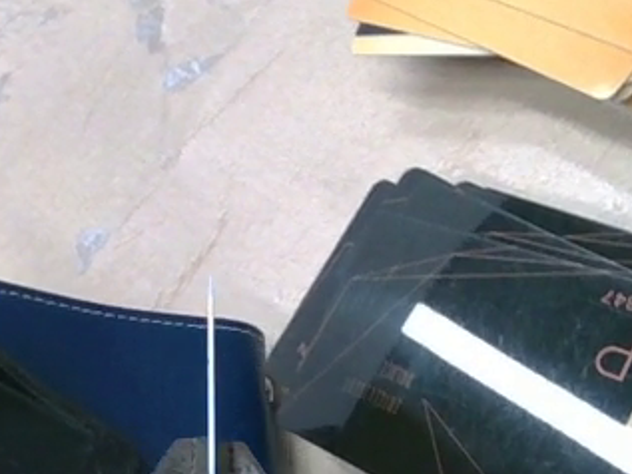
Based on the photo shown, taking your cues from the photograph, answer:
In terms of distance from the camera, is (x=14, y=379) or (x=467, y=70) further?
(x=467, y=70)

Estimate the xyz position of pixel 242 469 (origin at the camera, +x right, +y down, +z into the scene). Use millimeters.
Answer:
(-11, 33, 121)

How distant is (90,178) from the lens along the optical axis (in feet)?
1.044

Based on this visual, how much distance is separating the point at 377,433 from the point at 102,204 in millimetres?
166

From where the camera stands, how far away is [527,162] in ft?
0.721

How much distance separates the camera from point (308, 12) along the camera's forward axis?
28.7cm

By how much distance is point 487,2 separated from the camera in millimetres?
214

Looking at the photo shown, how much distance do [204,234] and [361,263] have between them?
87 mm

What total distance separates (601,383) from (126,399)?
0.306ft

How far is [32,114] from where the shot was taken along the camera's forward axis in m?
0.358

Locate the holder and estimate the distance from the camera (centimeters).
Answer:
(92, 353), 18.1 centimeters

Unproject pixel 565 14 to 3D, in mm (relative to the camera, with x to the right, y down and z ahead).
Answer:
(54, -48, 200)

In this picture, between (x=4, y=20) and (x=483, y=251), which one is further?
(x=4, y=20)

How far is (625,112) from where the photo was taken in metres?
0.196

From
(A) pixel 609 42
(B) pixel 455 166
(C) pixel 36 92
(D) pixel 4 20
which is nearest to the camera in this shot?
(A) pixel 609 42

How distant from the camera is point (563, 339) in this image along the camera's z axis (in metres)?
0.166

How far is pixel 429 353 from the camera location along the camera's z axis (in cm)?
17.9

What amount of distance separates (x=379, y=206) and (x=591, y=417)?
0.070 meters
